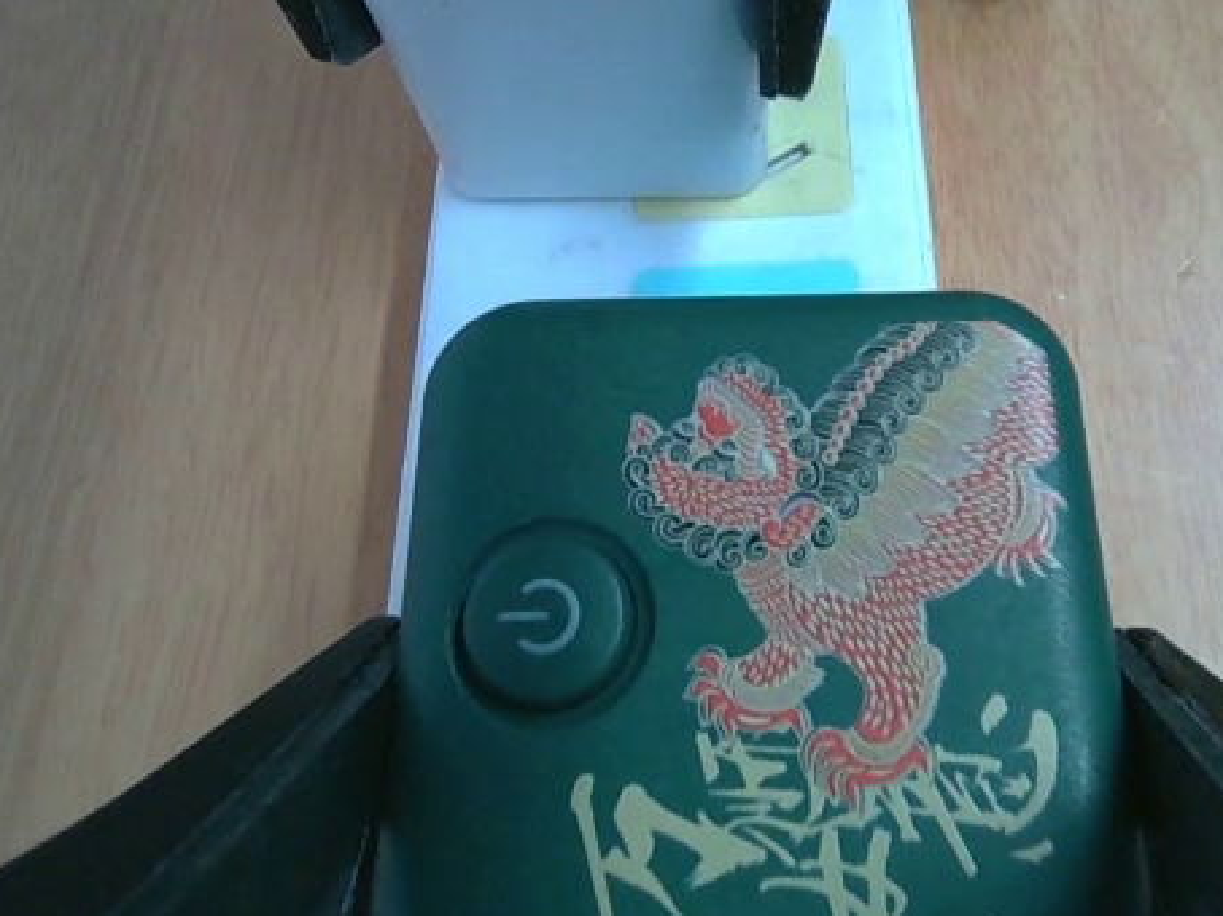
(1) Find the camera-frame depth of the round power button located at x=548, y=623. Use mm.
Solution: about 80 mm
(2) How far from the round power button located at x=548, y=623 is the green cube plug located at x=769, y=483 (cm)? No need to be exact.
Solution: about 2 cm
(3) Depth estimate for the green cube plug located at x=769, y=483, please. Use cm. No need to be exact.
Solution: about 8 cm
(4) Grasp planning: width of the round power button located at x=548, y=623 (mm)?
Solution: about 14 mm
